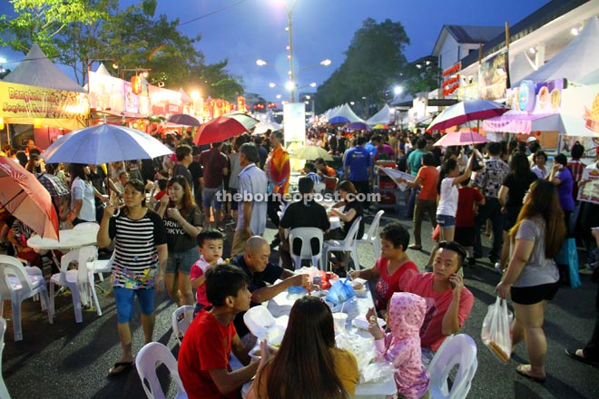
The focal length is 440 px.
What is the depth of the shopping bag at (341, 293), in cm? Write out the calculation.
Edge pixels: (326, 295), (355, 294)
Real size ≈ 24.3 cm
Size in the image = √((355 − 326)² + (295 − 294)²) = 29 px
Distance = focal length × real size / size in the image = 440 × 24.3 / 29 = 368.7 cm
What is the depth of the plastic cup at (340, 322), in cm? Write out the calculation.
Edge pixels: (340, 312), (340, 333)
Real size ≈ 15.3 cm
Size in the image = 333 − 312 = 21 px
Distance = focal length × real size / size in the image = 440 × 15.3 / 21 = 320.6 cm
